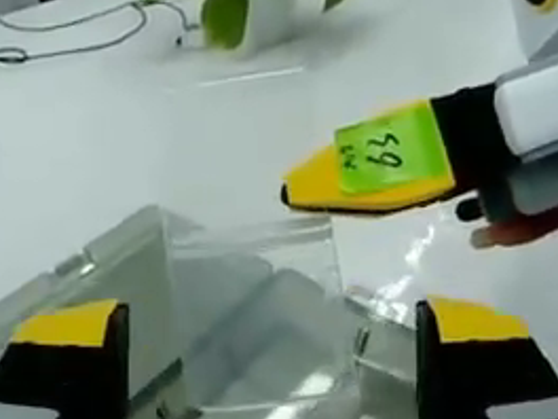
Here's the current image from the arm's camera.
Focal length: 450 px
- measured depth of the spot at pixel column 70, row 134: 46 cm
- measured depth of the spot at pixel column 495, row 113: 11 cm
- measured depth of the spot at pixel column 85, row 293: 27 cm
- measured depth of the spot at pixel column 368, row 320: 24 cm
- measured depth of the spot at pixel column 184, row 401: 23 cm
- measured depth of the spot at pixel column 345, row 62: 61 cm
